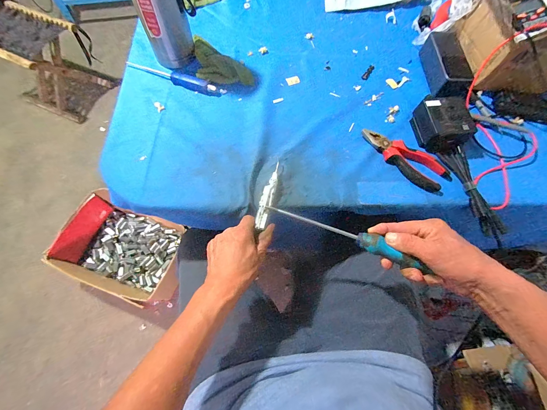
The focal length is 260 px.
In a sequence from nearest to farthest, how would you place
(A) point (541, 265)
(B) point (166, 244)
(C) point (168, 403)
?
1. (C) point (168, 403)
2. (A) point (541, 265)
3. (B) point (166, 244)

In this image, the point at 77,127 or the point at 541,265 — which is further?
the point at 77,127

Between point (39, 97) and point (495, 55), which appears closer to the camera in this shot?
point (495, 55)

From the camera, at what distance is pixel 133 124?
46.3cm

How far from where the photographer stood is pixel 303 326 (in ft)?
1.49

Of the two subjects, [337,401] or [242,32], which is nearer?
[337,401]

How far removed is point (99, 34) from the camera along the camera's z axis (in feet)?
5.04

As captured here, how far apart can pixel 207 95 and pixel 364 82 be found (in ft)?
1.01

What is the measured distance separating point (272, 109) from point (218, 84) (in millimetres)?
116

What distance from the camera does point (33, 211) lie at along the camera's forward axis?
1.06m

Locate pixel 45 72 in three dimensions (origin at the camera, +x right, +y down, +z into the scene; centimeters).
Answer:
(-98.7, -57.3, 112.8)

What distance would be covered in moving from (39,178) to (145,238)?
0.56 m

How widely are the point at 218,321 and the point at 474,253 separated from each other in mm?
308

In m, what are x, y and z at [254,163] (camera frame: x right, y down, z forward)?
(-0.032, -0.070, 0.439)

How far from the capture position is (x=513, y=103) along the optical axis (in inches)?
19.42

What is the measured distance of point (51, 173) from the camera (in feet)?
3.65

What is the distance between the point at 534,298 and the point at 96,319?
3.813 ft

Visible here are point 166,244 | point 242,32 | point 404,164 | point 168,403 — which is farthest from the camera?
point 166,244

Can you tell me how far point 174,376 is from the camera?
269 mm

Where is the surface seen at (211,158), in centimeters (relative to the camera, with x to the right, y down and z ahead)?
(-10.4, -7.7, 43.7)

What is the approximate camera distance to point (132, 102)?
19.11 inches

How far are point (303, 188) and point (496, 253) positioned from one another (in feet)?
2.43

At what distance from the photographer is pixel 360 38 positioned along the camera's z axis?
1.856 ft
